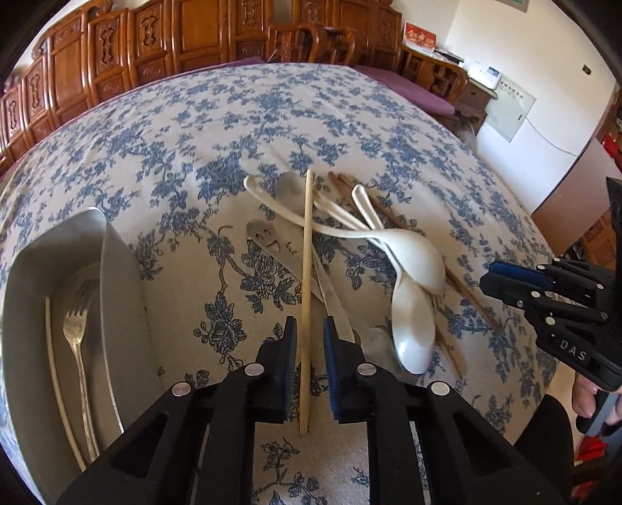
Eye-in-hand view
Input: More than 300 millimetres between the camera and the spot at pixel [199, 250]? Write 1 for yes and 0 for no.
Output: 0
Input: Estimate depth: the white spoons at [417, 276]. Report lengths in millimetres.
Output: 140 millimetres
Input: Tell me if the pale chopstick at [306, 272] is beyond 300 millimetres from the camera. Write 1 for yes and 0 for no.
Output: 0
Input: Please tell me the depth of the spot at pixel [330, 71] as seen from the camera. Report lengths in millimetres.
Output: 451 millimetres
